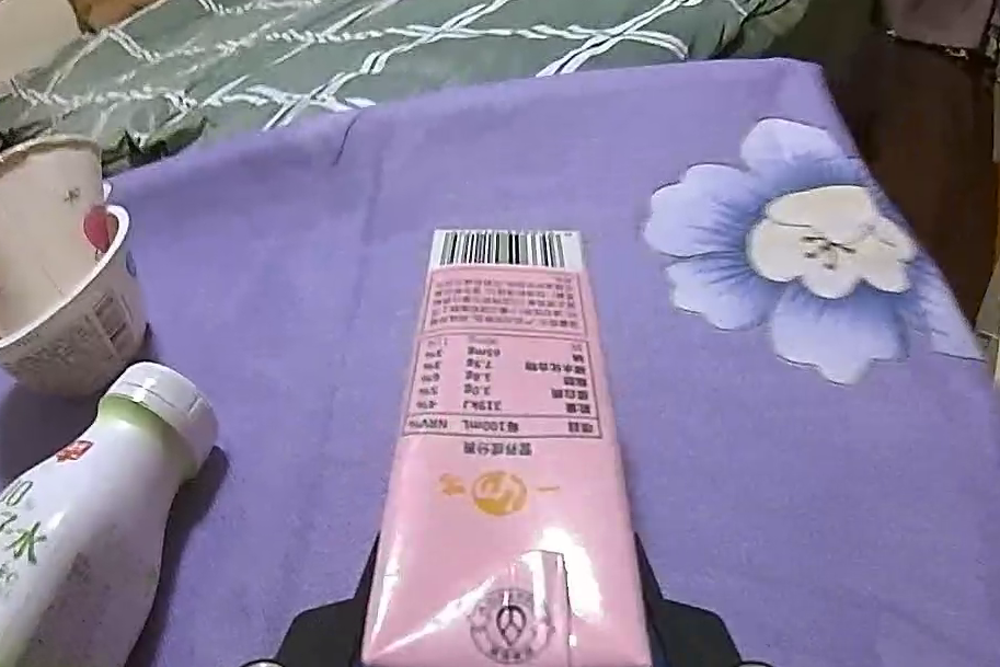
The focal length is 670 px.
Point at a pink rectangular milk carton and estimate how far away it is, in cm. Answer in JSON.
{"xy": [508, 657], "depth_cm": 8.1}
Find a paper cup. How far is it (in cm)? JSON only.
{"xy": [21, 222], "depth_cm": 21.3}
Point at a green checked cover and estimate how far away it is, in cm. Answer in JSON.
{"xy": [361, 10], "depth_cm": 121.8}
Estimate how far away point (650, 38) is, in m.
0.776
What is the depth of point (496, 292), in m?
0.142
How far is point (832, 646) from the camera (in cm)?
13.6
